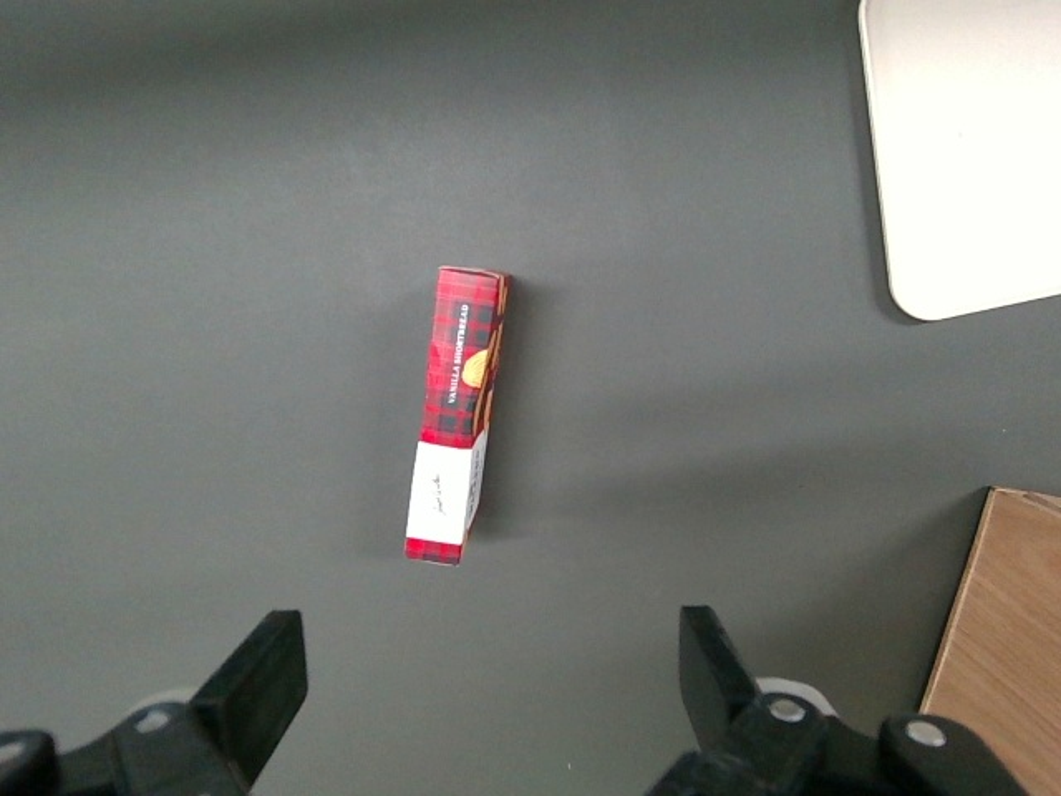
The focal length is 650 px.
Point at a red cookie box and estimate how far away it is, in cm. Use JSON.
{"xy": [456, 413], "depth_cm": 44.2}
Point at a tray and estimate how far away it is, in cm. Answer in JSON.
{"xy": [970, 148], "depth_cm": 48.7}
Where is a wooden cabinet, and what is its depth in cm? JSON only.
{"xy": [1003, 639], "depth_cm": 50.2}
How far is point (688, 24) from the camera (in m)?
0.480
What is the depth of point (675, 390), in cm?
53.7
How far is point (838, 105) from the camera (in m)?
0.487
